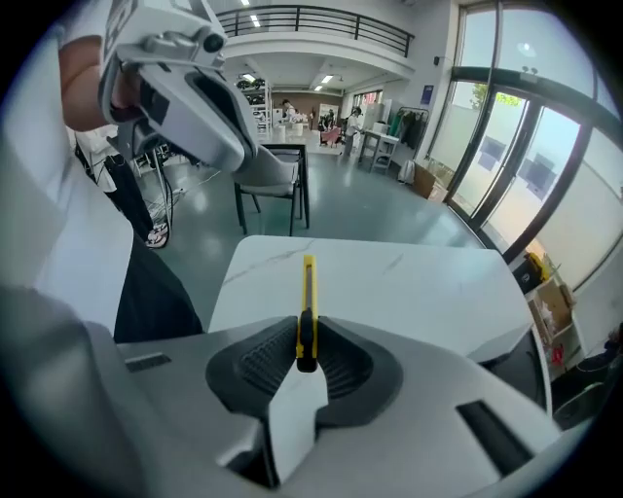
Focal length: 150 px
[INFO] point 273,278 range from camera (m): 0.2
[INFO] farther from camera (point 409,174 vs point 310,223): point 409,174
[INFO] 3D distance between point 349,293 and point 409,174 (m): 3.5
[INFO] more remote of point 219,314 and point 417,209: point 417,209
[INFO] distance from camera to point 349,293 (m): 0.2
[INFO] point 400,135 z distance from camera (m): 2.5
